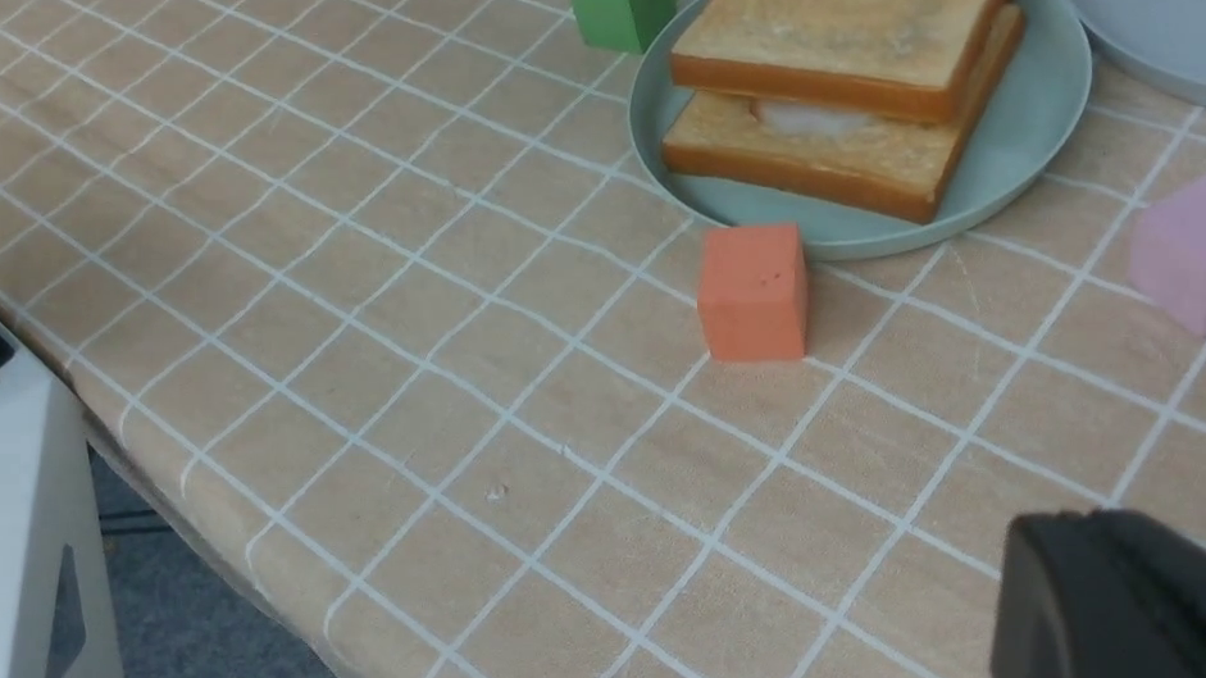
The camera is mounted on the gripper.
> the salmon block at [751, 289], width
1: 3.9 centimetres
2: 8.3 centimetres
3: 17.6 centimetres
1
